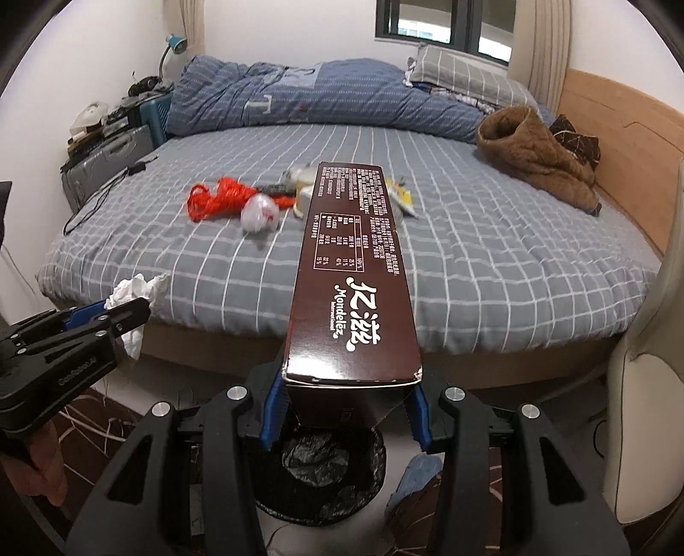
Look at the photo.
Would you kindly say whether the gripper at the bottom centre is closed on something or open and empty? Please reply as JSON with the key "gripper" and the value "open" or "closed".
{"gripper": "closed"}
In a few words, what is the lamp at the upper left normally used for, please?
Giving light
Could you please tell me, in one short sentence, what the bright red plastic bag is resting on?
The red plastic bag is on the bed.
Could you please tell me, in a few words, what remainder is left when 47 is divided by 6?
A remainder of 5
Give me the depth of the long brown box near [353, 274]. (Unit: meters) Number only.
0.103
